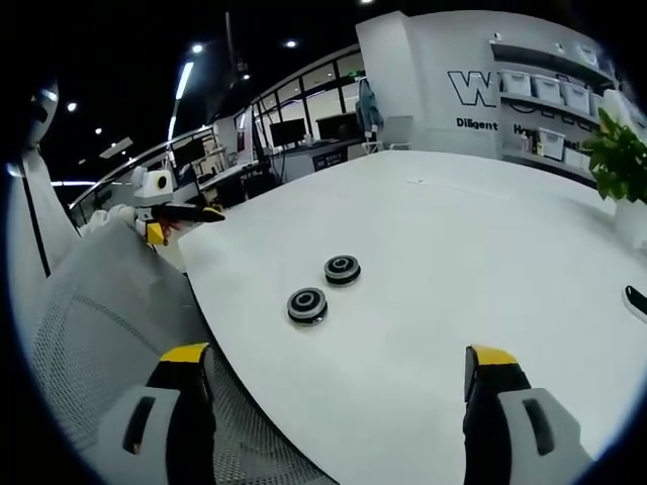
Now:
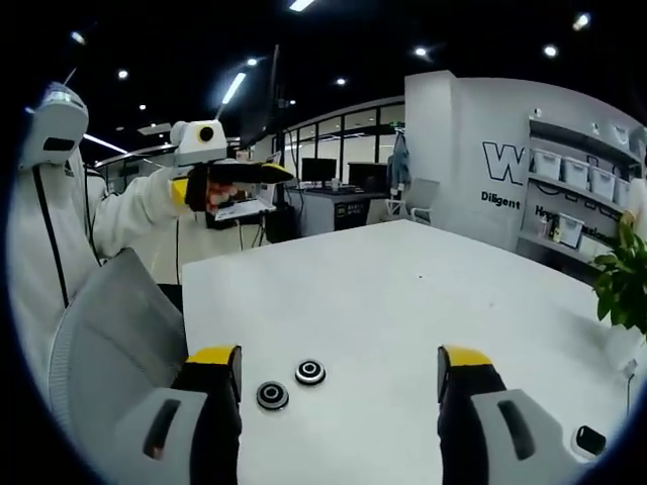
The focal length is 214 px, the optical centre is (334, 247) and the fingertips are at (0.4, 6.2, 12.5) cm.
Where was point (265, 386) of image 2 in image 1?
[297, 294]
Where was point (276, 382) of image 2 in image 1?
[308, 288]
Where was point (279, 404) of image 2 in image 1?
[315, 312]
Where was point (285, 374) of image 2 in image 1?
[313, 281]
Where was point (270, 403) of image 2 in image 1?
[305, 312]
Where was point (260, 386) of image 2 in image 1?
[290, 296]
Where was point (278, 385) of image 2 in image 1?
[312, 290]
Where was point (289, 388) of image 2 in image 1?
[324, 290]
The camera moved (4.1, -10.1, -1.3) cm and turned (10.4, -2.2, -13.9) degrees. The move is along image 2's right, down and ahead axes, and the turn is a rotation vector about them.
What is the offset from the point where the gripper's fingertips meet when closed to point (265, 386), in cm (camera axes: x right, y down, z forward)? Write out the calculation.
Same point in image 1: (297, 294)
Lens distortion: too large to triangulate
Estimated depth ~ 22.7 cm
Right of the camera ~ -9.1 cm
Down from the camera ~ 18.2 cm
Offset = (right, down, depth) - fingertips = (-9.1, 18.2, 22.7) - (0.4, 6.2, 12.5) = (-9.5, 12.0, 10.2) cm
Would the fingertips close on that exact spot? no
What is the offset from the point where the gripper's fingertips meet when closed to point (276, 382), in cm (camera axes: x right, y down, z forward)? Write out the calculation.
Same point in image 1: (308, 288)
Lens distortion: too large to triangulate
Estimated depth ~ 23.6 cm
Right of the camera ~ -7.8 cm
Down from the camera ~ 17.9 cm
Offset = (right, down, depth) - fingertips = (-7.8, 17.9, 23.6) - (0.4, 6.2, 12.5) = (-8.2, 11.7, 11.1) cm
Would the fingertips close on that exact spot? no
